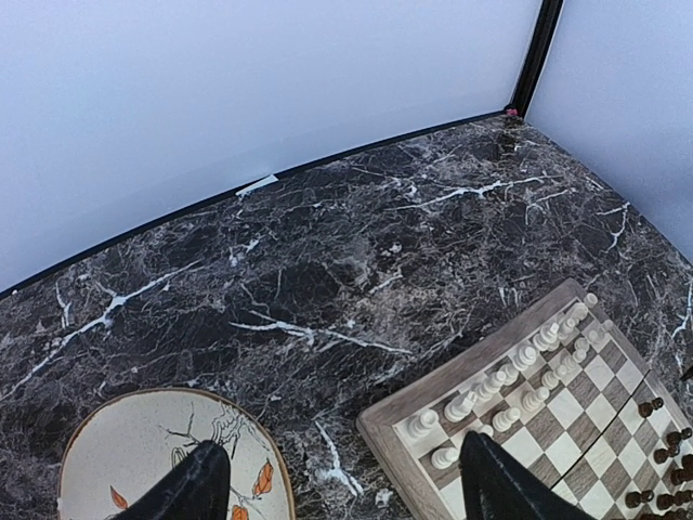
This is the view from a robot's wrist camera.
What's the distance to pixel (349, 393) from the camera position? 30.4 centimeters, roughly.
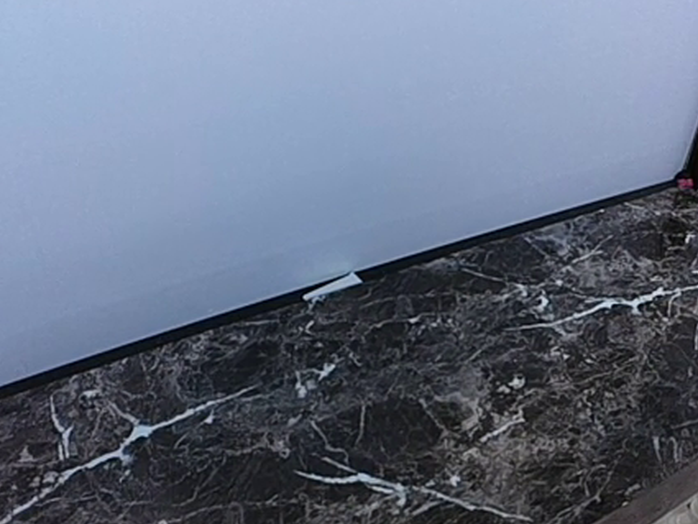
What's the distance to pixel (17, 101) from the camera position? 35.1 centimeters, roughly.
